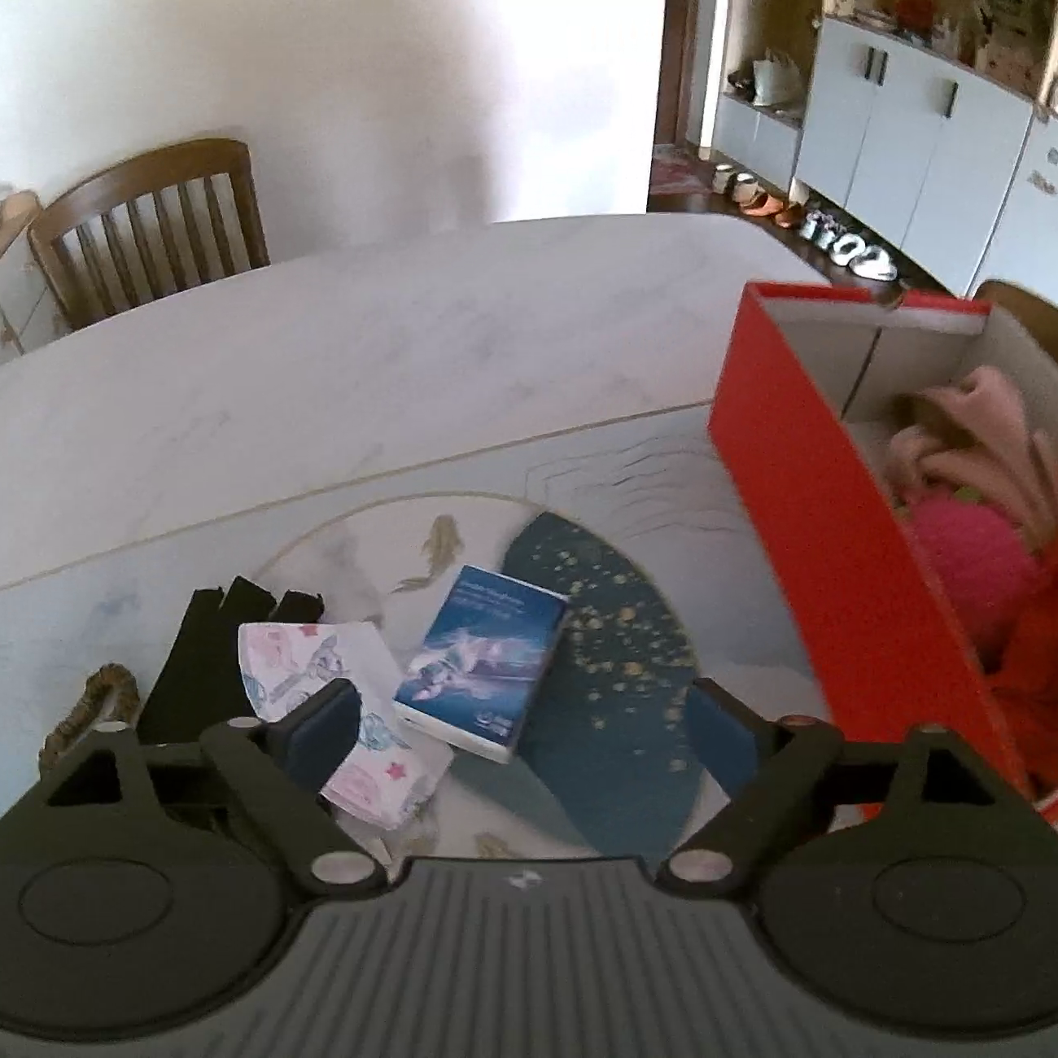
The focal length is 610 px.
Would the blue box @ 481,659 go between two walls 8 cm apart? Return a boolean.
true

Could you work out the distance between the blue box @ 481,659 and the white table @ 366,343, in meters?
~0.273 m

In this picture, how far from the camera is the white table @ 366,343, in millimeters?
~416 mm

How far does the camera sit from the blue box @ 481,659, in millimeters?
~247 mm

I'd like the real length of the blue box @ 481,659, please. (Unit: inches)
~3.0 in

